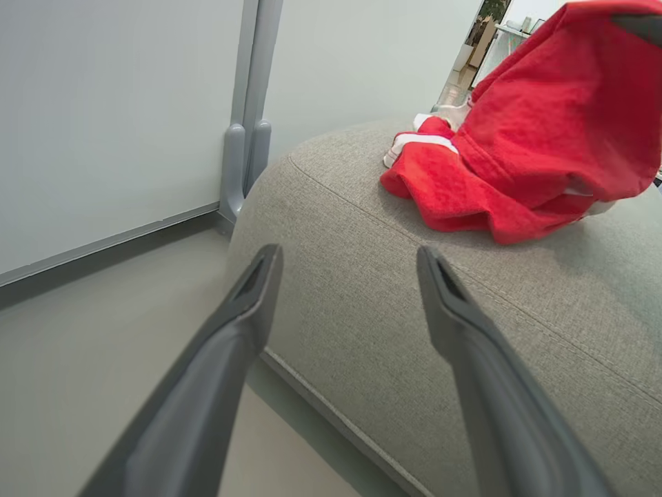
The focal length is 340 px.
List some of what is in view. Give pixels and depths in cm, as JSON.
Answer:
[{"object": "bright red soft fabric garment", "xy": [574, 117], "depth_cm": 26.5}]

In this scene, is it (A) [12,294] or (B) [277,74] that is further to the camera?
(B) [277,74]

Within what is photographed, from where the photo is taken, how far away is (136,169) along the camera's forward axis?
487 millimetres

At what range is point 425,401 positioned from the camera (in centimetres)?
28.5

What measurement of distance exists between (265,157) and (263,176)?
338mm

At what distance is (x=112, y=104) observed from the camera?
41.0cm

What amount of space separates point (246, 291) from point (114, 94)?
0.45m

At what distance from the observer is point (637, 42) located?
236 millimetres

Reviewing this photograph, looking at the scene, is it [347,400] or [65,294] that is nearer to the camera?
[347,400]

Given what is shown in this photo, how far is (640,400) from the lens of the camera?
8.66 inches

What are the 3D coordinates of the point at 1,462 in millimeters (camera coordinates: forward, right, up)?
(338, -339, -220)

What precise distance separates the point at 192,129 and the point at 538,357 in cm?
53.3

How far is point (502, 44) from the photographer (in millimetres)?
3239

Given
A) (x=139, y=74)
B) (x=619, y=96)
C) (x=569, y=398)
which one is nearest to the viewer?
(x=569, y=398)

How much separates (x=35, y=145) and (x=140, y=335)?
0.27 meters

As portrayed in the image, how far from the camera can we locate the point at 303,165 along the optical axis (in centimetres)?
33.9

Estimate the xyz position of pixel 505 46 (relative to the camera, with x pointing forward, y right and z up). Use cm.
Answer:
(318.2, 174.1, 200.8)

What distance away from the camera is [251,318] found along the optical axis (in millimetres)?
80
